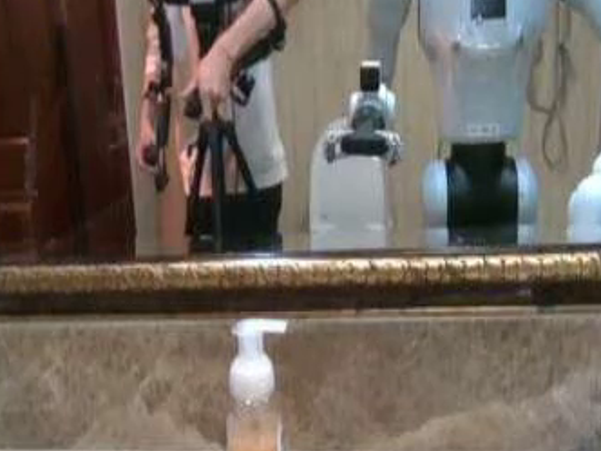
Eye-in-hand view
The camera sees the surface at (x=449, y=393) at a depth of 59.8 cm.
The surface at (x=163, y=66) and the surface at (x=437, y=35) sit about 74.4 cm from each other.
Between the surface at (x=437, y=35) and the surface at (x=335, y=388), the one closer to the camera is the surface at (x=335, y=388).
Between the surface at (x=458, y=334) and the surface at (x=62, y=69), the one closer to the camera is the surface at (x=458, y=334).
